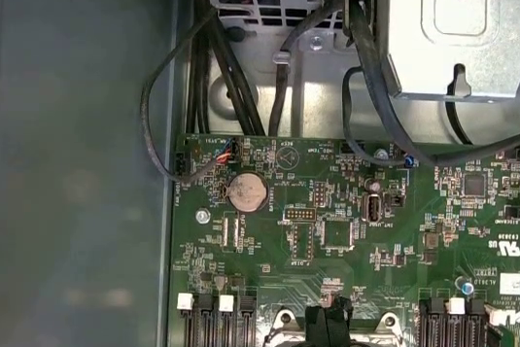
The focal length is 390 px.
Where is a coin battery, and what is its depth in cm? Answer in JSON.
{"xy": [248, 188], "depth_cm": 20.2}
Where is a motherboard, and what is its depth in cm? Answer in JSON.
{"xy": [322, 236], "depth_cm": 20.8}
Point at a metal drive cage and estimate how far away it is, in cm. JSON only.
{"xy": [460, 13], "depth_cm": 12.9}
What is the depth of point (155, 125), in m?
0.184
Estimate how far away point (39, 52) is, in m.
0.098
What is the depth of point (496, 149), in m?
0.202
